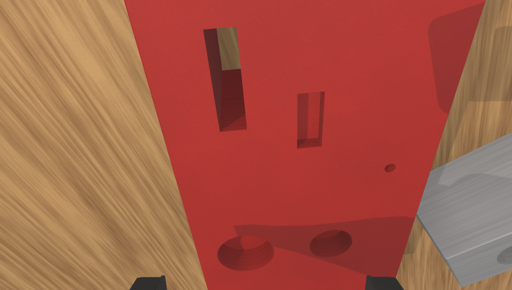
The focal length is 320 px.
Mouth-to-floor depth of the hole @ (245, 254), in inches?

0.5

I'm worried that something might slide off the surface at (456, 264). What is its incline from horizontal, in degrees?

0

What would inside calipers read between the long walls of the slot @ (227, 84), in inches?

0.4

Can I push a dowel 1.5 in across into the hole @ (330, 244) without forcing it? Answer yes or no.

No

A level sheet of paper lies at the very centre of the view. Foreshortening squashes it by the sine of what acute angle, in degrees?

55

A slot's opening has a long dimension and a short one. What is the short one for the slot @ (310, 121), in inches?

0.3

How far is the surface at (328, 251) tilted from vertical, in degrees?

0

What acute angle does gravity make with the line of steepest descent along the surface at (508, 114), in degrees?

90

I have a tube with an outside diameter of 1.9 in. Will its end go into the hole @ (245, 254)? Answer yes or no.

No

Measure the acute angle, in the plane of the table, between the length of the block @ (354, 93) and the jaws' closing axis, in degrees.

87

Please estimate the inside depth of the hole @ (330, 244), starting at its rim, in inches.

0.4

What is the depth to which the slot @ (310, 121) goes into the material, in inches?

0.2

